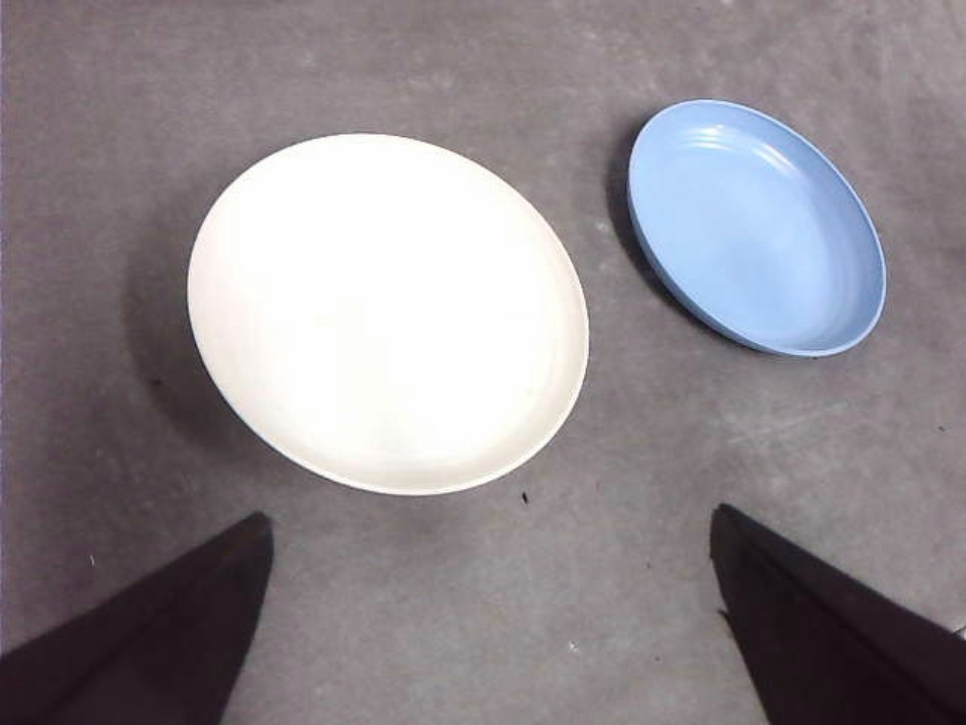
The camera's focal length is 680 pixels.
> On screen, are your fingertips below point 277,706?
no
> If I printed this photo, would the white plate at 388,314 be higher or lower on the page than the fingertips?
higher
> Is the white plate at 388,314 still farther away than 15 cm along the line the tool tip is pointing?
yes
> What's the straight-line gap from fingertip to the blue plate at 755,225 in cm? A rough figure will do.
approximately 43 cm
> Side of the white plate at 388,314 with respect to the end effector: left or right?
left
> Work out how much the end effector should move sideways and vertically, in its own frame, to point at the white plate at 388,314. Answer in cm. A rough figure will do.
6 cm left / 3 cm down
